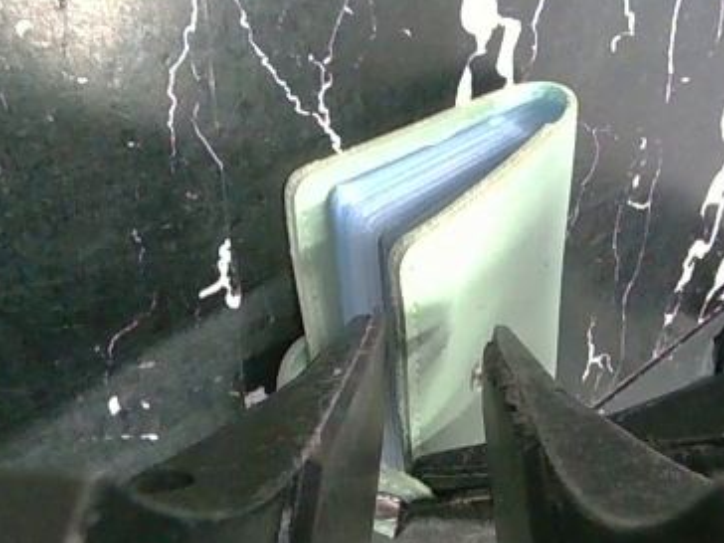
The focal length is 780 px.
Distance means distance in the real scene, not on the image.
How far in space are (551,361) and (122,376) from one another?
118 mm

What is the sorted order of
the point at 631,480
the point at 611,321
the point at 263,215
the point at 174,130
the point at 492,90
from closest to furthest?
the point at 631,480 < the point at 174,130 < the point at 263,215 < the point at 492,90 < the point at 611,321

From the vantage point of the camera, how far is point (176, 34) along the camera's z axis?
12.7 centimetres

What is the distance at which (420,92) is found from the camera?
168mm

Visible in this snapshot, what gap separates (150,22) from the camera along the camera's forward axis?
0.124m

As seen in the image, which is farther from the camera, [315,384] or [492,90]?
[492,90]

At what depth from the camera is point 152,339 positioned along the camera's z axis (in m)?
0.152

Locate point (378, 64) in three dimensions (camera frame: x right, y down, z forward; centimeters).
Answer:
(0.4, -4.2, 15.7)

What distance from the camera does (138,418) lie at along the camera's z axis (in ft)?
0.521

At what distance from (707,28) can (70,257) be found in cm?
20.3

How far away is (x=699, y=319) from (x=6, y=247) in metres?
0.309

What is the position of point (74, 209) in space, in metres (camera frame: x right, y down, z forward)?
(-0.046, -0.010, 0.130)

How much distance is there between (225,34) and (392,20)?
37 mm

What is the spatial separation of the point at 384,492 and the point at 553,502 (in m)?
0.100

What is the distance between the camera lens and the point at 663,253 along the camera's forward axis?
0.291 metres

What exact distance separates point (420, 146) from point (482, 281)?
0.106ft

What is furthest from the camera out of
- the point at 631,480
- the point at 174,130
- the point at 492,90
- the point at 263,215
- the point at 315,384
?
the point at 492,90

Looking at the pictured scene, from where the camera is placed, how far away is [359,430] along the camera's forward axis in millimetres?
116

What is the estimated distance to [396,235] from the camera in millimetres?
150

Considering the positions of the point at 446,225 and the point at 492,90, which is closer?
the point at 446,225

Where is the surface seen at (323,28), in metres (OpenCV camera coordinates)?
(-0.007, -0.045, 0.144)

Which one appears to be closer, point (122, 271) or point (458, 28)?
point (122, 271)

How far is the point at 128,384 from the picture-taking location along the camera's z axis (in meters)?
0.154
